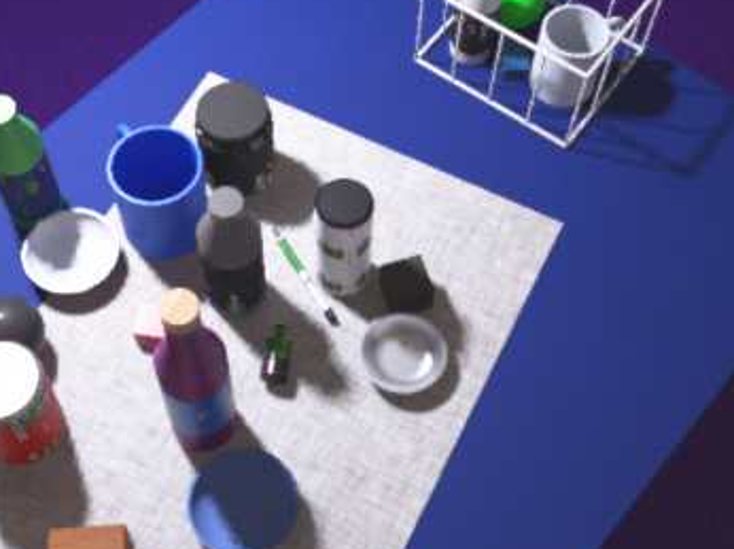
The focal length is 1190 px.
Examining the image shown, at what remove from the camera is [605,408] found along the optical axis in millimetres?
1100

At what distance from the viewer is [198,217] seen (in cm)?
112.2

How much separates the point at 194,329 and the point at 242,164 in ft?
0.939

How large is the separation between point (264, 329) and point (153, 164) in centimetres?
19.8

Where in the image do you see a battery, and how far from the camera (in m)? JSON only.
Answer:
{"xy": [276, 355], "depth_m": 1.083}

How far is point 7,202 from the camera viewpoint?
1.130 meters

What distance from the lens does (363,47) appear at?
50.68 inches

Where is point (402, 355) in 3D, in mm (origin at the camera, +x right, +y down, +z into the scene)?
(32, 75, 1111)

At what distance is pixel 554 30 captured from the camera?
4.074ft

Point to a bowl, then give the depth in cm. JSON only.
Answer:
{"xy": [71, 251], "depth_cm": 115.0}

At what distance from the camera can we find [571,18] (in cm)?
122.9

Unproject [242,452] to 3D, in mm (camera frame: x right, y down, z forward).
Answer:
(-109, 156, 1043)

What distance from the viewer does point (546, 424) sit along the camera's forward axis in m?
1.090

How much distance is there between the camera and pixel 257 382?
1.097 meters

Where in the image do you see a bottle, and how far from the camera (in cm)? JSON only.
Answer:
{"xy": [18, 164], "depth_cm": 106.6}
